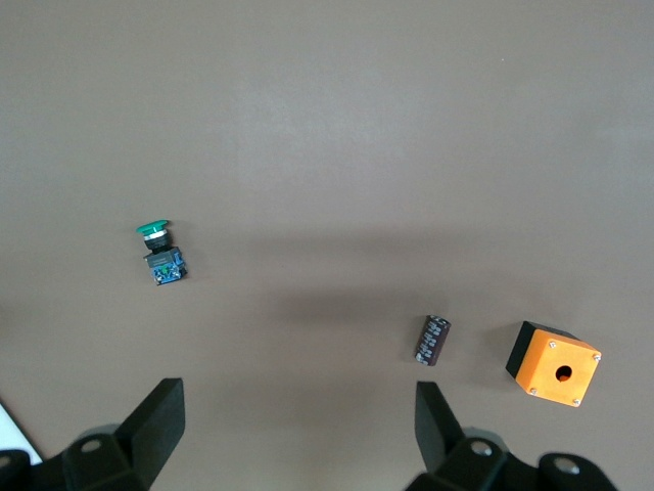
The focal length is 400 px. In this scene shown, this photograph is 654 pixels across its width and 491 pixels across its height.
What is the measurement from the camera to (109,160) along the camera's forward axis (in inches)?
19.79

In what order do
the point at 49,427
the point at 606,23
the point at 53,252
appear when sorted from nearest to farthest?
the point at 606,23, the point at 53,252, the point at 49,427

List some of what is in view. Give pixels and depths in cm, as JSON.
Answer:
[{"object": "orange box", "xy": [553, 365], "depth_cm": 49.0}, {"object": "dark capacitor", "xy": [432, 339], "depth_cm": 51.7}]

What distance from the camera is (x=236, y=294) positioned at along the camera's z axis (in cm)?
53.5

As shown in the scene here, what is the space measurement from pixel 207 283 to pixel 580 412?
56.3 cm

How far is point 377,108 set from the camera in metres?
0.492

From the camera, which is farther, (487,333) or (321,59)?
(487,333)

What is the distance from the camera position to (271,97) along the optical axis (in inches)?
19.25

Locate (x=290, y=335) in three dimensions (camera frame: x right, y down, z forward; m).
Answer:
(-0.054, 0.121, 0.545)

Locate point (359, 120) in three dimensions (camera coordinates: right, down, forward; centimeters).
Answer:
(3.7, -15.9, 49.4)

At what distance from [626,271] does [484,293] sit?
0.194m

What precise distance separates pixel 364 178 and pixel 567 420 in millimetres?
460

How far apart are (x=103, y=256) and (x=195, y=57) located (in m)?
0.284

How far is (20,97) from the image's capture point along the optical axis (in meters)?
0.489

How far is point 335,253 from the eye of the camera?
52.5 cm

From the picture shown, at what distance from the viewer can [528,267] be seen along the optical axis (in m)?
0.529

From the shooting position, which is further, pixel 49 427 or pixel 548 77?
pixel 49 427

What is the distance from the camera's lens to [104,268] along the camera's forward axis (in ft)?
1.734
